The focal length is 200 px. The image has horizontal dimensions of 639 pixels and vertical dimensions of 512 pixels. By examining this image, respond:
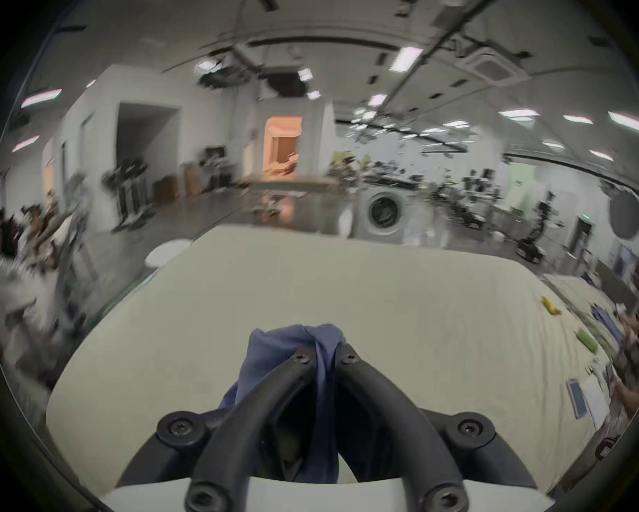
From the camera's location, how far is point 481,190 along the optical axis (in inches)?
146.87

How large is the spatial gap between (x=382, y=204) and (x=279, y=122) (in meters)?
5.955

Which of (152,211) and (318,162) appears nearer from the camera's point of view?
(152,211)

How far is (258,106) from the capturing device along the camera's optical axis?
17.811ft

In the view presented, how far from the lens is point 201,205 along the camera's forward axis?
3.795m

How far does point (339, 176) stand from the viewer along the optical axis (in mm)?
6277

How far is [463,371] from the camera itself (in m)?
0.341

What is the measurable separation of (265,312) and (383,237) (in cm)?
191.7

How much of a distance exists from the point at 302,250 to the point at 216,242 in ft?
1.289

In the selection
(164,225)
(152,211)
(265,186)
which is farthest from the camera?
(152,211)

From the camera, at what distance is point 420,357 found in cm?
39.1

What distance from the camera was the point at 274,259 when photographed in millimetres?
744

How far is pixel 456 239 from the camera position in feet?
10.537

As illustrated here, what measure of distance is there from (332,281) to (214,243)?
21.67 inches

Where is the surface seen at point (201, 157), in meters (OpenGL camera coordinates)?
(-3.366, 2.804, -4.673)

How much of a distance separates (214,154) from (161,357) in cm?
604.8

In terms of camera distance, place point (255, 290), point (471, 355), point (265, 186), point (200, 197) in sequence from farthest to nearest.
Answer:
1. point (200, 197)
2. point (265, 186)
3. point (255, 290)
4. point (471, 355)

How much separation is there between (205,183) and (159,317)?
19.618ft

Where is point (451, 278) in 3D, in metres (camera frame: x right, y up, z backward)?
(0.547, -0.091, -0.720)

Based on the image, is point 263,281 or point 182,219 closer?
point 263,281

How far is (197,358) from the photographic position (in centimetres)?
33.9

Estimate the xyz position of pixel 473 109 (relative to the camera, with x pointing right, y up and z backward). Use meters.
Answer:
(5.578, 5.424, -4.557)

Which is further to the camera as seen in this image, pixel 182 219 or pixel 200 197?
pixel 200 197
